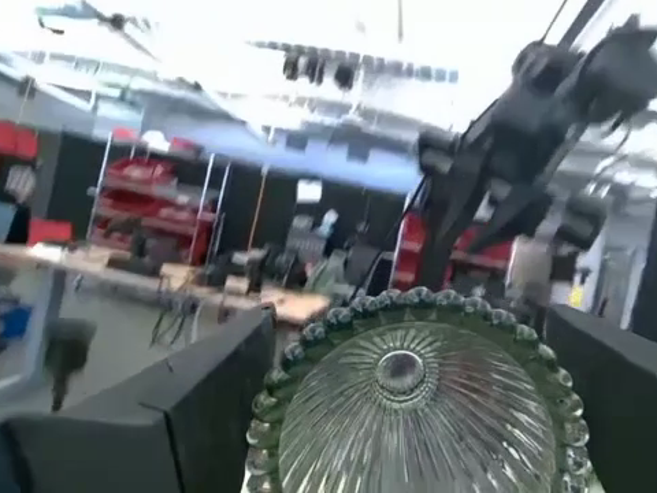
**In the gripper's own frame, what's the up/down move from the current aim to the green holder seen at [405, 399]? Measure in cm.**
0.7 centimetres down.

**lateral delta fingertips to the green holder seen at [405, 399]
Measure in cm.**
0.3 centimetres to the left.

